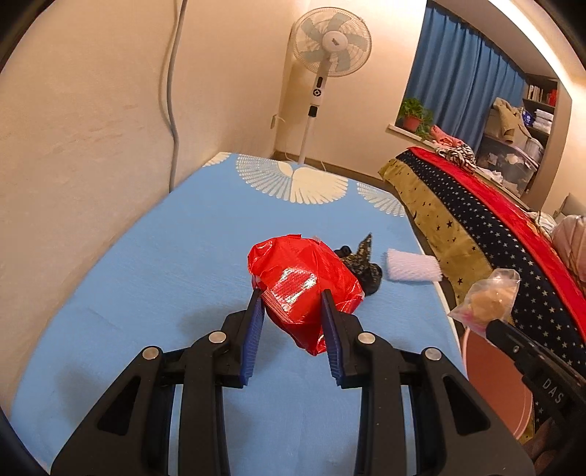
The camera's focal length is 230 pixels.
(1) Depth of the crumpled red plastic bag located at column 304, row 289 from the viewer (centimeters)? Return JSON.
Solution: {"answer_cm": 11.8}
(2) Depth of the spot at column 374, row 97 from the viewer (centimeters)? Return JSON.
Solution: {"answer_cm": 122.9}
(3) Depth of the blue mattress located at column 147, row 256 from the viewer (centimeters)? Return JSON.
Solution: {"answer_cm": 23.0}
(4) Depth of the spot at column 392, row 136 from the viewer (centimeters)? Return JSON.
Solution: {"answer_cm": 138.6}
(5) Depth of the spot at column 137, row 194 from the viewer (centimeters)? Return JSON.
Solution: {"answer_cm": 26.4}
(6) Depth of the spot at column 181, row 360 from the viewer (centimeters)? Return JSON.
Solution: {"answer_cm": 6.8}
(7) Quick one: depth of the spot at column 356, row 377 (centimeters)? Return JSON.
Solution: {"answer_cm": 6.4}
